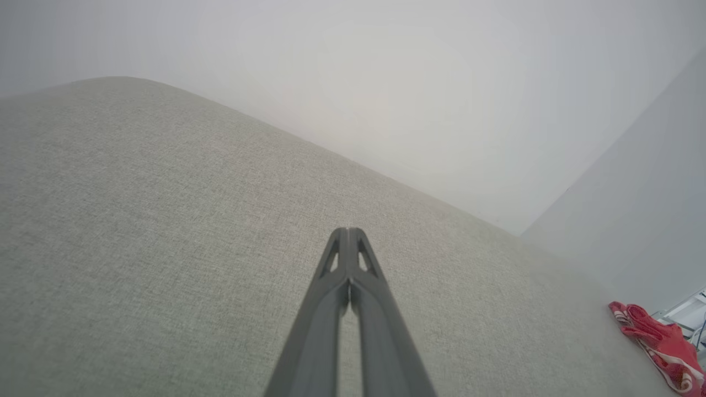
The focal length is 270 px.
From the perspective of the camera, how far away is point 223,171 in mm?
299

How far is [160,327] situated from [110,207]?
0.11m

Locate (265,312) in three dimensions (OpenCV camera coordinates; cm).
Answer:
(-6.4, 9.0, 19.6)

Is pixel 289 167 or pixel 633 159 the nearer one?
pixel 289 167

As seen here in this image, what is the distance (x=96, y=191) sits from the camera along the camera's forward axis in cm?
21.4

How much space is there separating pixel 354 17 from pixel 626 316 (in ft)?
2.35

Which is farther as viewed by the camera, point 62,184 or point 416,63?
point 416,63

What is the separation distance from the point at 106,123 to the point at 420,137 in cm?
56.5

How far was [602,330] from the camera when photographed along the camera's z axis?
37.4 cm

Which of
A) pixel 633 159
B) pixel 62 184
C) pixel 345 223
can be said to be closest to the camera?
pixel 62 184

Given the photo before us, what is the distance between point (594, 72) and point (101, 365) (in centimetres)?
85.8

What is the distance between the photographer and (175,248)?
8.01 inches

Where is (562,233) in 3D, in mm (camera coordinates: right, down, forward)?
(635, 133, 803)

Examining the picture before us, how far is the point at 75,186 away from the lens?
0.685ft

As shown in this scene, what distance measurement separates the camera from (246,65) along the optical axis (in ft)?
1.84

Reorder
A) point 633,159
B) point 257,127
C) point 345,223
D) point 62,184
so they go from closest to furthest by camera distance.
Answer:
point 62,184 < point 345,223 < point 257,127 < point 633,159

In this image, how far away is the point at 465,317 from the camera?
0.27 metres

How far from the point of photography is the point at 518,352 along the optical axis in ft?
0.88

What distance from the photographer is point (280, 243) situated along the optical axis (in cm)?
24.7

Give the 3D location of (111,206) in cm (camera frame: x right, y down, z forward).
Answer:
(-19.2, 1.3, 20.8)

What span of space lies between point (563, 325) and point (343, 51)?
1.904ft

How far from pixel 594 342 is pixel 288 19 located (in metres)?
0.72

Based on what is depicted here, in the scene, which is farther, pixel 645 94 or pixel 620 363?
pixel 645 94
